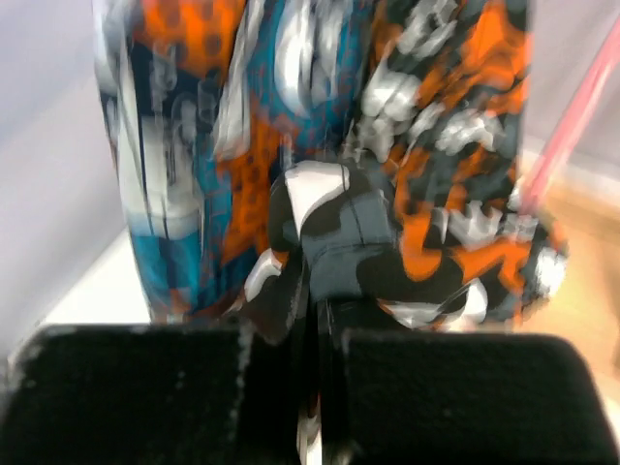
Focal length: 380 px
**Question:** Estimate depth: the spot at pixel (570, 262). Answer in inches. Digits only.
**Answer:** 20.7

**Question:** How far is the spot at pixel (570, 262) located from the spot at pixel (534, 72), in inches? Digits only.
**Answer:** 10.8

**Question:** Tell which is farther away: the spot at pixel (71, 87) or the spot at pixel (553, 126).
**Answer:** spot at pixel (553, 126)

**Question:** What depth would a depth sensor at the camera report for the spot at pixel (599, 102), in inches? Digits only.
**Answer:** 20.5

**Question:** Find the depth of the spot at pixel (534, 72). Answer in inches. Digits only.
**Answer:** 21.0

